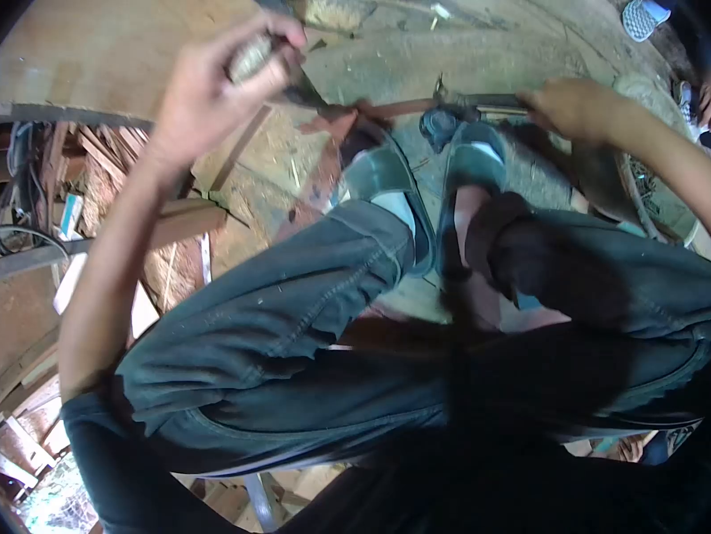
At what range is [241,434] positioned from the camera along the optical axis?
0.603ft

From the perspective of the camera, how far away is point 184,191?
54.5 centimetres

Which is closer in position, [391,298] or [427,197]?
[427,197]

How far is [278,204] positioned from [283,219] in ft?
0.10

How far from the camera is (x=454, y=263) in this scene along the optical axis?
477 mm

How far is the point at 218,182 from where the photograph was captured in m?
0.53

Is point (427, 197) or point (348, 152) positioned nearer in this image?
point (348, 152)

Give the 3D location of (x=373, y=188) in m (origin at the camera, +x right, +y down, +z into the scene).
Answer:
(0.028, -0.118, 0.400)

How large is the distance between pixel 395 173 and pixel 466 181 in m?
0.11

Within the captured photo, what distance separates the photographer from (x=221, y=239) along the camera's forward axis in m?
0.57

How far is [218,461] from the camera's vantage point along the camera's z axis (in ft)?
0.56

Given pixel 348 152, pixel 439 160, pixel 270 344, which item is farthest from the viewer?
pixel 439 160

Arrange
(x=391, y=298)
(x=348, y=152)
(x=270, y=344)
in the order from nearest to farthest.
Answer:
1. (x=270, y=344)
2. (x=348, y=152)
3. (x=391, y=298)

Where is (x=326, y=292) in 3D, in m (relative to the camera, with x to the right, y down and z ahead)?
(-0.031, 0.027, 0.292)

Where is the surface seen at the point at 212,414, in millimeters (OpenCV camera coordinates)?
(-118, 121, 178)

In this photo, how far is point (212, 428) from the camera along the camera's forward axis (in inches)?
6.78

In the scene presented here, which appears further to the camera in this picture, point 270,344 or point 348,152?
point 348,152

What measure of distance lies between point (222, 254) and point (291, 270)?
0.38 m

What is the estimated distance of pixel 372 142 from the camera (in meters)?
0.39

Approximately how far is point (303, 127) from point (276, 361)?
1.190 ft

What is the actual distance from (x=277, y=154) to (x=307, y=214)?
14.1cm

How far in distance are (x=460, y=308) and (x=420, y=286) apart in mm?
88

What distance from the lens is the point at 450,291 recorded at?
49.1 cm
